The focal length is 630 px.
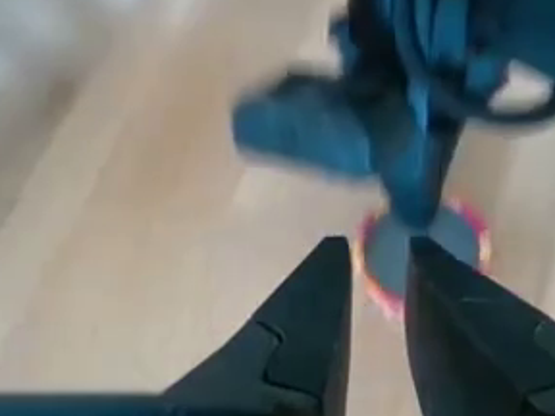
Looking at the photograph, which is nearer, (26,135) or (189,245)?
(189,245)

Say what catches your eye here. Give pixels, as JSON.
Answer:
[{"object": "can", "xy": [392, 260]}]

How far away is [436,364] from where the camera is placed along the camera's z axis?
92 millimetres

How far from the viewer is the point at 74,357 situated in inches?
13.72

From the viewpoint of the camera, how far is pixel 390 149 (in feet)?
0.645

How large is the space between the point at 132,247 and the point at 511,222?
0.212 m

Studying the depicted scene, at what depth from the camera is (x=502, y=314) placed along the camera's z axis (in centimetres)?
7.7

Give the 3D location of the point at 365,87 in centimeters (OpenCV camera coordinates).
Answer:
(2.9, -4.0, 20.4)

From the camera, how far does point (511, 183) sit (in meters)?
0.323

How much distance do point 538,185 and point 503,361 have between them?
27.7cm

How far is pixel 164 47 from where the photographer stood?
0.441 metres

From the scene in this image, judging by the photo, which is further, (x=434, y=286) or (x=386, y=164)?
(x=386, y=164)

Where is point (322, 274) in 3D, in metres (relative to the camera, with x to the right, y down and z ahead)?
(0.007, 0.009, 0.090)

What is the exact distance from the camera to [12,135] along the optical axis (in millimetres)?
441

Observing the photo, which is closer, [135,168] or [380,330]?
[380,330]

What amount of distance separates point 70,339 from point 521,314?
31.7 centimetres

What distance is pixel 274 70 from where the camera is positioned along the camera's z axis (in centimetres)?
40.4

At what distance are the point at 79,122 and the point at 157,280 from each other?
140 mm
